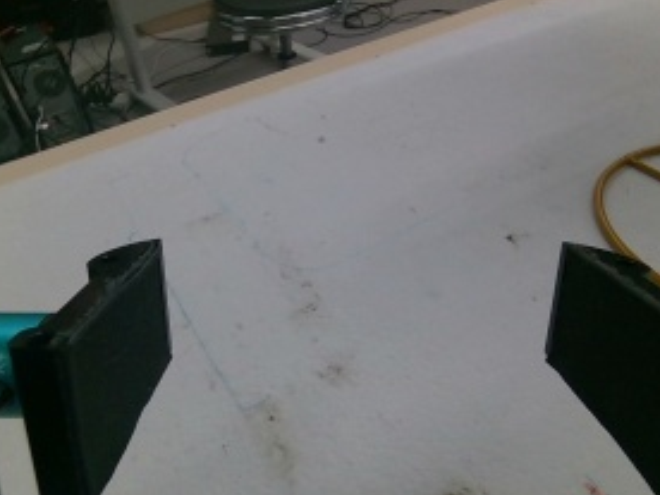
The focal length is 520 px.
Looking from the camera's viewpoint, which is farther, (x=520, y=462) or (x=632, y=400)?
(x=520, y=462)

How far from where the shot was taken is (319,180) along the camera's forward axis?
13.47 inches

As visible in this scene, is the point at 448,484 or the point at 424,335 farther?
the point at 424,335

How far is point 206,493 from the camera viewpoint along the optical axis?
19.5 centimetres

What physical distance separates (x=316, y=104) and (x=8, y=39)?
1.523 metres

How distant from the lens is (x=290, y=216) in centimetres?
31.6

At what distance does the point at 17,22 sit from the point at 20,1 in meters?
0.095

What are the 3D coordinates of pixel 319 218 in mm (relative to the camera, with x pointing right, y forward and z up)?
(-7, 313, 17)

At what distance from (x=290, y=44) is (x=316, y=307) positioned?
113.7cm

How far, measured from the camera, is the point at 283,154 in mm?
368

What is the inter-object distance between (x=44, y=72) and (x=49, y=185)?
129.3 cm

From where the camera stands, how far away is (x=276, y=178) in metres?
0.347

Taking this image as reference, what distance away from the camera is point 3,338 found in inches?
2.89

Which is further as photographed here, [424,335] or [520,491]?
[424,335]

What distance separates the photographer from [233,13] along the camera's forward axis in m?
1.096

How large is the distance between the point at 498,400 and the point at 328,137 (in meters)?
0.228

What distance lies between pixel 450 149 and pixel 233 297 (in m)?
0.186

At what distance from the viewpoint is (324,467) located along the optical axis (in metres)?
0.201

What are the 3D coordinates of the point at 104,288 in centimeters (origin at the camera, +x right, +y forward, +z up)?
(-3.5, 7.9, -0.6)

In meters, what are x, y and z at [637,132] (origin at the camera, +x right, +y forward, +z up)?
(0.210, 0.363, 0.079)

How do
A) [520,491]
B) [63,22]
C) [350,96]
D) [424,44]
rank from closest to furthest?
[520,491] → [350,96] → [424,44] → [63,22]

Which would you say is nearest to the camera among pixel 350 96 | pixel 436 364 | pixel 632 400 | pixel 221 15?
pixel 632 400

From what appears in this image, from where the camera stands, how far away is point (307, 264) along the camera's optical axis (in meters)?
0.285
